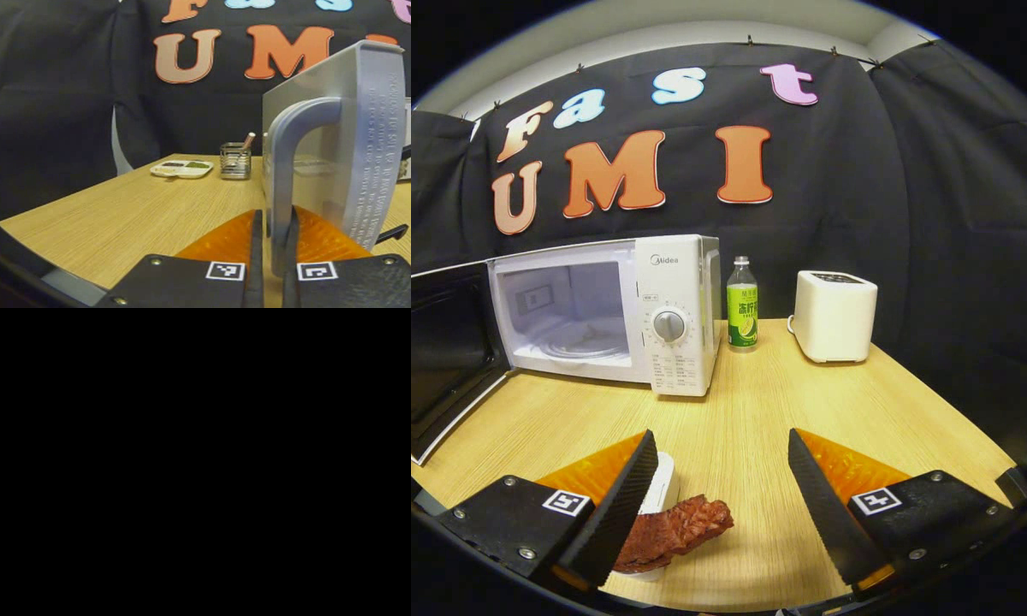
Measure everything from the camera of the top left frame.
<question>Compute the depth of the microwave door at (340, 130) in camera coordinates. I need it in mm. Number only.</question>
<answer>107</answer>
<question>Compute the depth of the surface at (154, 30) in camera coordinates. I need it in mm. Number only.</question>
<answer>1012</answer>
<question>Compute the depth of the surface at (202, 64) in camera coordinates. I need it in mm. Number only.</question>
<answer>942</answer>
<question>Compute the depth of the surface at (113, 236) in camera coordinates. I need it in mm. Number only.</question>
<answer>301</answer>
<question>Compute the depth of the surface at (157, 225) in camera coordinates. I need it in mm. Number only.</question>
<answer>345</answer>
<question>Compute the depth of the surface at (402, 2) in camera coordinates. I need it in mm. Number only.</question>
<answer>512</answer>
